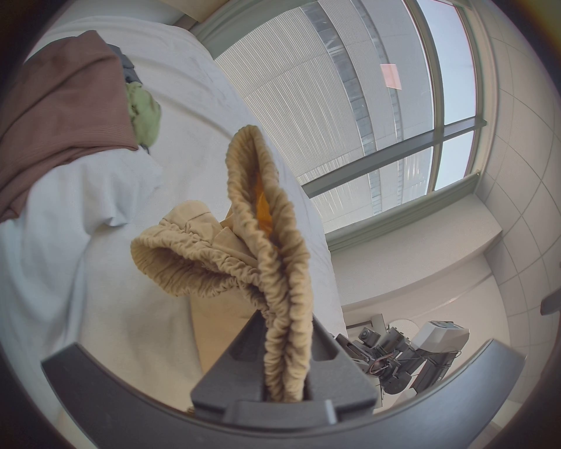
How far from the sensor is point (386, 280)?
5.278ft

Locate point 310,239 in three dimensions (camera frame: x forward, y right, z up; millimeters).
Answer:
(858, 171, -81)

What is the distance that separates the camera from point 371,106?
36.42 inches

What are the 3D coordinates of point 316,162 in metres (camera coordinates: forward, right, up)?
(1.318, 0.332, 0.578)

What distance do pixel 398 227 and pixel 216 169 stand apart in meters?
2.283

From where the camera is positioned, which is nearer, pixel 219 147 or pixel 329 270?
pixel 219 147

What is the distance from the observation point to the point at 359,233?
5.909 feet

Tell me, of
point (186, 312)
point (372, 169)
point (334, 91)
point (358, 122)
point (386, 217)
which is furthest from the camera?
point (386, 217)

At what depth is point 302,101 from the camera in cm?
91.2

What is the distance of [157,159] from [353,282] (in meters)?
2.171

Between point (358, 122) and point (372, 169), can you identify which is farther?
point (372, 169)

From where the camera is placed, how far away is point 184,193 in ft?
0.742

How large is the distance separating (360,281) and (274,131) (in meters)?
1.956

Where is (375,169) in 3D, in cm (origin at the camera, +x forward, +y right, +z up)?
(123.6, 89.3, 52.7)

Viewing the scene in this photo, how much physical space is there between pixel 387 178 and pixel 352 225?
27.35 inches

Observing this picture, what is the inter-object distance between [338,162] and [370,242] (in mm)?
1240

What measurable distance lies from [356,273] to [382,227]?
703 mm

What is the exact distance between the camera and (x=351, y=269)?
188.8 cm

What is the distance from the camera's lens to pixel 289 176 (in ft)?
3.434

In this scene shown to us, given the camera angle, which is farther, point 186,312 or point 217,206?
point 217,206

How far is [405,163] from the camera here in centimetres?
126.0

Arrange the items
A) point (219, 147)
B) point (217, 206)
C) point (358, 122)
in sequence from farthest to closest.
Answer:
1. point (358, 122)
2. point (219, 147)
3. point (217, 206)

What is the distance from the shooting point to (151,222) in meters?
0.163
